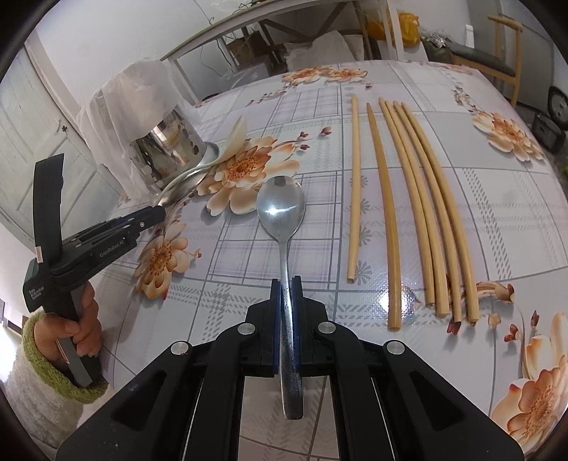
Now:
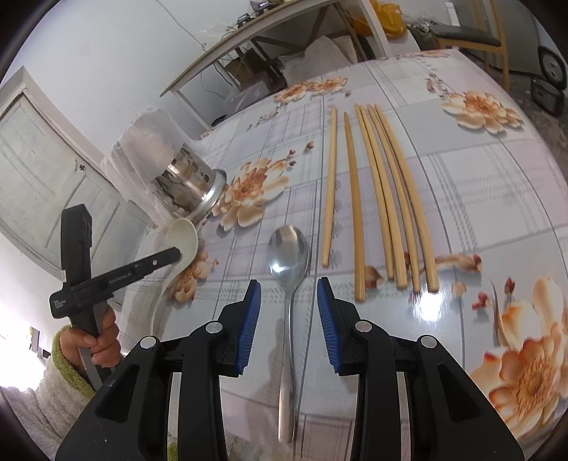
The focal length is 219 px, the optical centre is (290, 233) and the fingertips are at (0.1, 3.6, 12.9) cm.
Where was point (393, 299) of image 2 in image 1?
[431, 328]
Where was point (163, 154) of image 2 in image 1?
[150, 112]
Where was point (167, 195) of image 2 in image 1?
[147, 163]
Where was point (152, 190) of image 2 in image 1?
[129, 155]
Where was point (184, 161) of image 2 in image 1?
[174, 127]
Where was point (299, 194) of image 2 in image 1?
[314, 184]
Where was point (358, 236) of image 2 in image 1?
[392, 248]
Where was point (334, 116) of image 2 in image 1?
[355, 106]
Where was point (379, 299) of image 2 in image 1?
[416, 327]
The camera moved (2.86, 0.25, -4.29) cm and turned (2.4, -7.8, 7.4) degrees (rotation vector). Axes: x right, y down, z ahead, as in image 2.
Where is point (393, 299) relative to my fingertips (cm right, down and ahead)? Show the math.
In image 1: (431, 328)
Lens distortion: too large to triangulate
Depth by eye ≈ 11.9 cm
Right of the camera ≈ 6.3 cm
Down from the camera ≈ 4.1 cm
Offset = (right, down, depth) - fingertips = (6.3, 4.1, 11.9) - (0.1, 3.6, 12.9) = (6.2, 0.5, -1.0) cm
Between the fingers? no
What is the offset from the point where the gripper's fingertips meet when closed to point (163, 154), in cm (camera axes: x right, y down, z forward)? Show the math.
In image 1: (150, 112)
Lens distortion: too large to triangulate
Depth by eye ≈ 22.3 cm
Right of the camera ≈ -15.6 cm
Down from the camera ≈ -9.7 cm
Offset = (right, down, depth) - fingertips = (-15.6, -9.7, 22.3) - (0.1, 3.6, 12.9) = (-15.7, -13.3, 9.4) cm
Between the fingers? no
